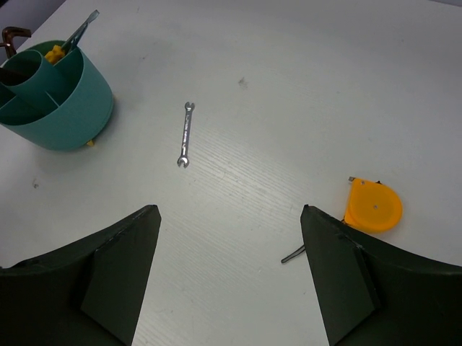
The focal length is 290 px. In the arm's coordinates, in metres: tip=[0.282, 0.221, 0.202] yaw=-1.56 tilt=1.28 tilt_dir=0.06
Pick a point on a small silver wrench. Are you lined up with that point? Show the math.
Small silver wrench: at (183, 158)
Spot straight below the gripper: (261, 260)
Gap right in the image ~ -0.103 m
Gap up in the image ~ 0.139 m
Image right, in the arm's axes = (cos(yaw), sin(yaw)) = (cos(-1.56), sin(-1.56)) = (0.011, -1.000)
Image up, in the arm's axes = (-sin(yaw), cos(yaw)) = (1.000, 0.011)
Move = gap right * image right + gap up * image up = -0.103 * (0.011, -1.000) + 0.139 * (1.000, 0.011) = (0.138, 0.105) m
Goal = tip + move = (0.282, 0.221) + (0.138, 0.105) = (0.420, 0.326) m
Length of the move = sqrt(0.138**2 + 0.105**2) = 0.173 m
Lined up (within 0.02 m)? 0.173 >= 0.02, so no
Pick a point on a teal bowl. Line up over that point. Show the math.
Teal bowl: at (69, 126)
Spot straight below the gripper: (261, 260)
Gap right in the image ~ -0.244 m
Gap up in the image ~ 0.171 m
Image right, in the arm's axes = (cos(yaw), sin(yaw)) = (cos(-1.56), sin(-1.56)) = (0.011, -1.000)
Image up, in the arm's axes = (-sin(yaw), cos(yaw)) = (1.000, 0.011)
Move = gap right * image right + gap up * image up = -0.244 * (0.011, -1.000) + 0.171 * (1.000, 0.011) = (0.168, 0.246) m
Goal = tip + move = (0.282, 0.221) + (0.168, 0.246) = (0.450, 0.467) m
Length of the move = sqrt(0.168**2 + 0.246**2) = 0.298 m
Lined up already (within 0.02 m)? 0.298 >= 0.02, so no
